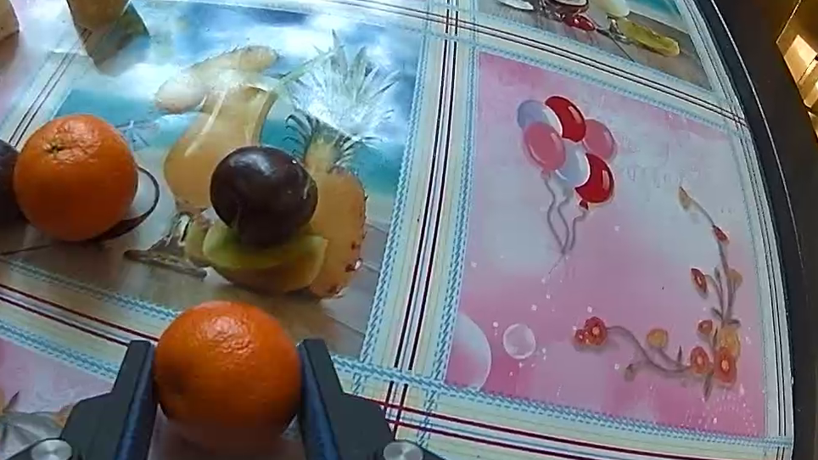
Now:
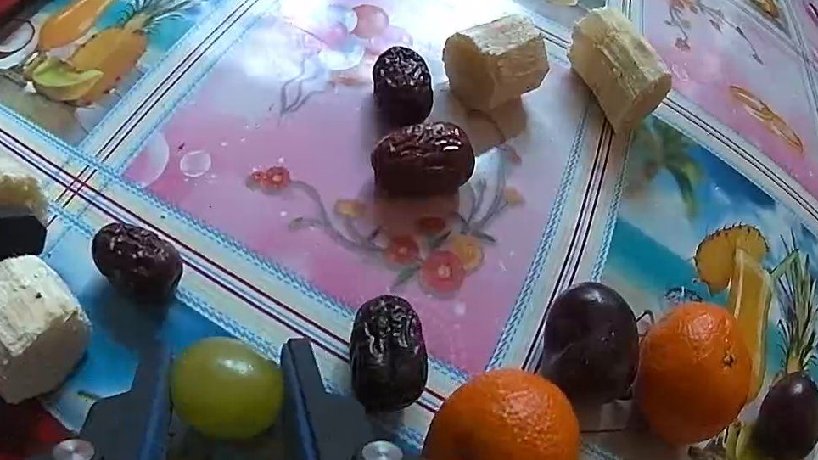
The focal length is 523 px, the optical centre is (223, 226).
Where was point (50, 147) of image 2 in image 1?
out of view
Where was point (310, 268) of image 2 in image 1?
out of view
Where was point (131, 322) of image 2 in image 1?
out of view
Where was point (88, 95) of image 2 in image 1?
out of view
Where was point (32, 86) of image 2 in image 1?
out of view
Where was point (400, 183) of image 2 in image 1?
out of view
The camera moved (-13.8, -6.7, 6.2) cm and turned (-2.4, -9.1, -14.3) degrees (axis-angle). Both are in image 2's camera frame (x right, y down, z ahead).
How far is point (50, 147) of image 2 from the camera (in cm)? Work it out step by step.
Same point in image 1: out of view, so can't triangulate
Estimated depth ≈ 17.7 cm
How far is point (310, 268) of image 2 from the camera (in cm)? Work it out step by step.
Same point in image 1: out of view, so can't triangulate
Estimated depth ≈ 14.0 cm
